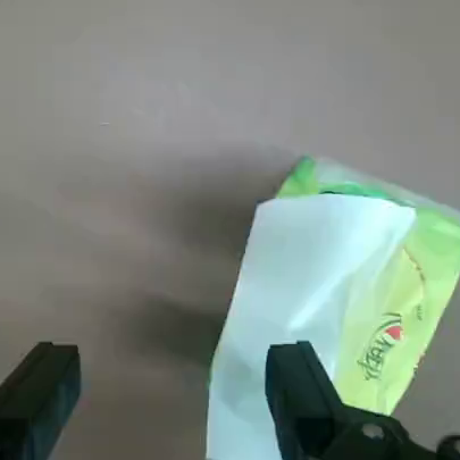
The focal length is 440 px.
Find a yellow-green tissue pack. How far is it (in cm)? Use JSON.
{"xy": [354, 261], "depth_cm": 19.3}
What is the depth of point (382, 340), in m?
0.189
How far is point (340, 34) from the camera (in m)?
0.246
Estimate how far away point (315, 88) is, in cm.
25.0
